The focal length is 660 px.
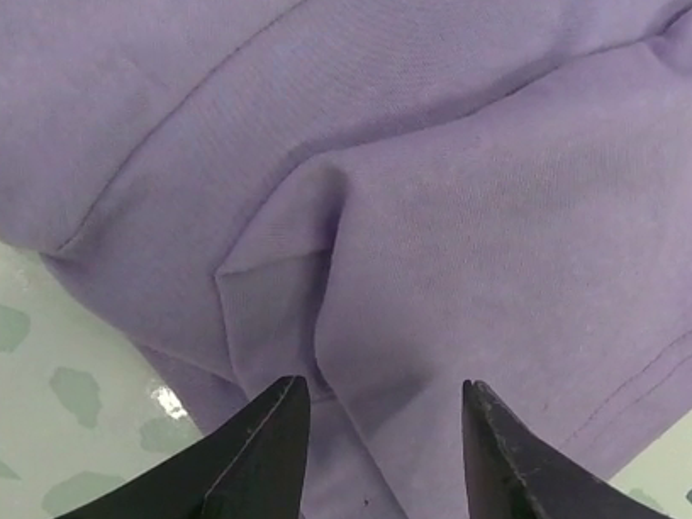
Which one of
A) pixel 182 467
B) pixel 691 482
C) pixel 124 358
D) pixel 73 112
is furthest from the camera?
pixel 691 482

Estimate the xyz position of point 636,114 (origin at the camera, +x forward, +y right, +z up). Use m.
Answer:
(0.150, 0.068, 0.034)

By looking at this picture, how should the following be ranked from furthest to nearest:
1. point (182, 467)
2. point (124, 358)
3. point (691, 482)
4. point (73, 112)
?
point (691, 482) → point (124, 358) → point (73, 112) → point (182, 467)

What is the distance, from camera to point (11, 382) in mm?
163

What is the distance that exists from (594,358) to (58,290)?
5.34 inches

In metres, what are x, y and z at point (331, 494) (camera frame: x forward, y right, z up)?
(0.170, -0.004, -0.061)

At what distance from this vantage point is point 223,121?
14.8cm

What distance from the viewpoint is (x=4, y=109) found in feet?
0.455

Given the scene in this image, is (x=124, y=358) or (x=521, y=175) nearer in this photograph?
(x=521, y=175)

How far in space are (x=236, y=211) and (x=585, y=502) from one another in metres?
0.098

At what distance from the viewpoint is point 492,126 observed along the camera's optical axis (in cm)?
14.4

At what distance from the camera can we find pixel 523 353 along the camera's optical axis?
0.165 metres

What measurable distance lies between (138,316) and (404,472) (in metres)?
0.075

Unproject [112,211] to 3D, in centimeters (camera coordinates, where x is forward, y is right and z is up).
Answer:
(14.2, -4.7, 1.0)

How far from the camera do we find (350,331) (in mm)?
153

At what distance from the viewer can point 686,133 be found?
0.518 feet

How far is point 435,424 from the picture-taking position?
16.5 centimetres

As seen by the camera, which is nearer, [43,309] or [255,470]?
[255,470]

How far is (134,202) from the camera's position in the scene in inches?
5.65

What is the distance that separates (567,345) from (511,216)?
42mm

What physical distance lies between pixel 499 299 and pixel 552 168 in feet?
0.111

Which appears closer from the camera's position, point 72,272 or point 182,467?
point 182,467

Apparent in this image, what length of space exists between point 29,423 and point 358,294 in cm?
8.7
